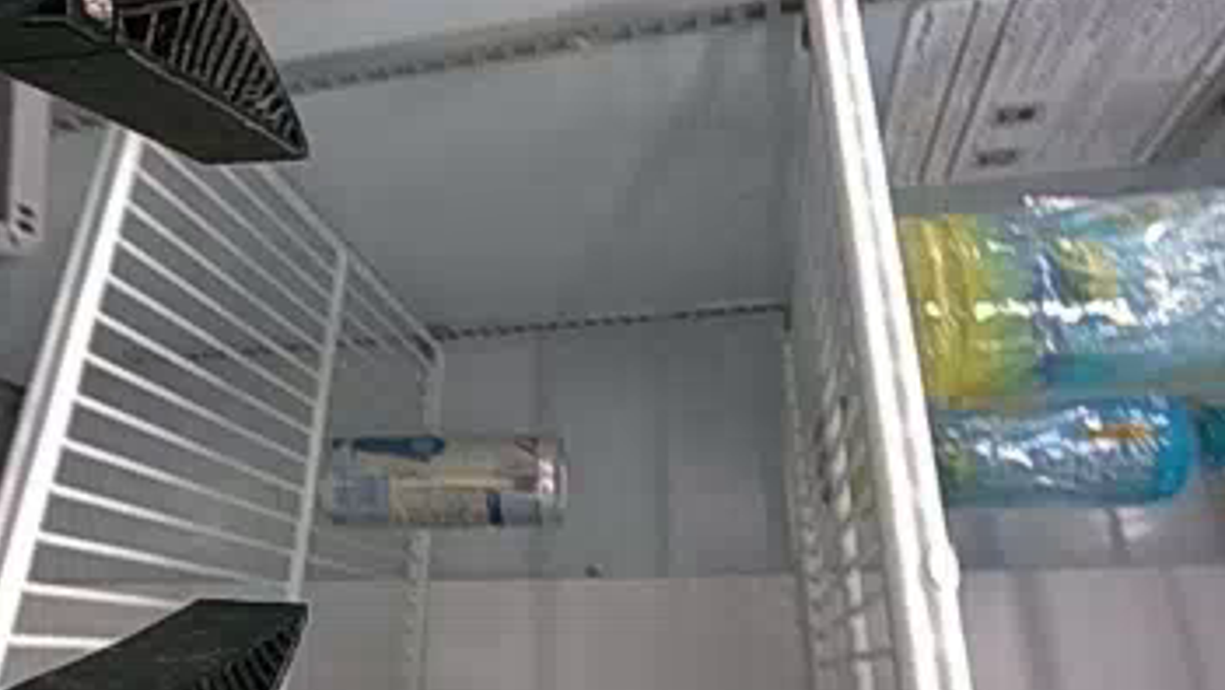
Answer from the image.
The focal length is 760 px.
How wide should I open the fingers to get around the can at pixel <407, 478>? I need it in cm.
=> 4.8
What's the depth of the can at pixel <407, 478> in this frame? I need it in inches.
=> 16.3
